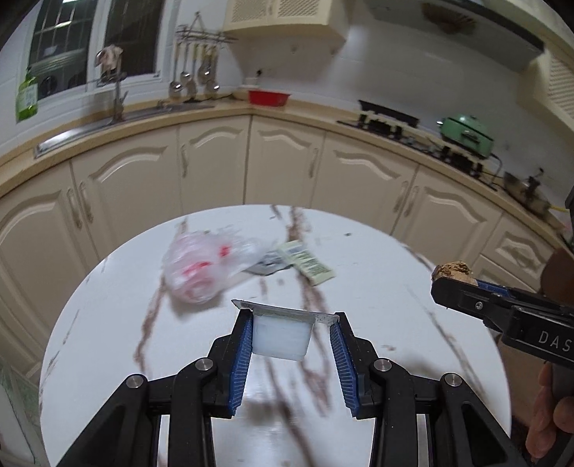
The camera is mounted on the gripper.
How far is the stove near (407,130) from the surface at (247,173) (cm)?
82.9

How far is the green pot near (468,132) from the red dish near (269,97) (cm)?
100.1

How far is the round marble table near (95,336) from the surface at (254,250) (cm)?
21.9

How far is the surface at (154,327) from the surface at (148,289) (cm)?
5.7

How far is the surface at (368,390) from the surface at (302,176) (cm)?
112.2

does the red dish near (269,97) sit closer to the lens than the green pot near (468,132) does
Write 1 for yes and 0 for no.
0

